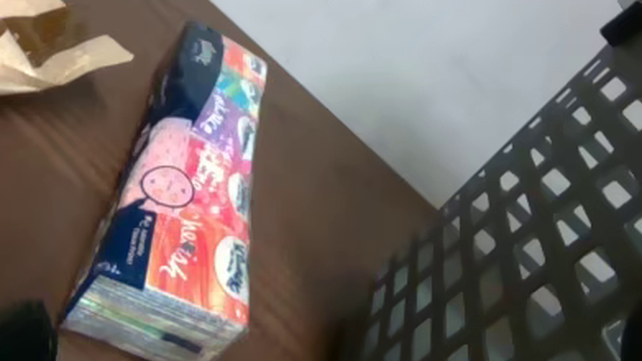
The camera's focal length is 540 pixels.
lens-to-point at (x=595, y=146) distance: 9.3 inches
the point at (x=408, y=33) depth (from camera): 23.0 inches
the point at (x=35, y=171) camera range: 11.3 inches
